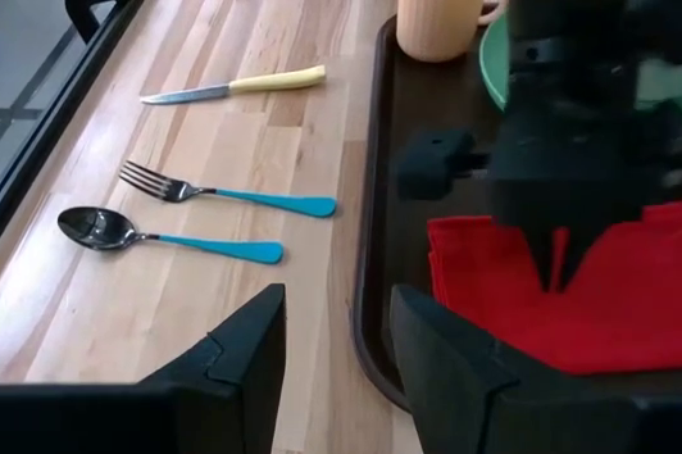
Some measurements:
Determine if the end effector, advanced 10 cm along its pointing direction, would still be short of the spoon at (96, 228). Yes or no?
Yes.

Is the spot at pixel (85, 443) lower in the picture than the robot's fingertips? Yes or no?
Yes.

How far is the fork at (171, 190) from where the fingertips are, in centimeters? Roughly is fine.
32 cm in a straight line.

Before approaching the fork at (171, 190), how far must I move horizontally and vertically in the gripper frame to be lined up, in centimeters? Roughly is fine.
The gripper should go 14 cm left and 4 cm down.

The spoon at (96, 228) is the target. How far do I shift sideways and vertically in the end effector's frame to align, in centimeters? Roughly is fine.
It's 19 cm left and 6 cm down.

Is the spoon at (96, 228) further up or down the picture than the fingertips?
In the picture, the spoon at (96, 228) appears further up.

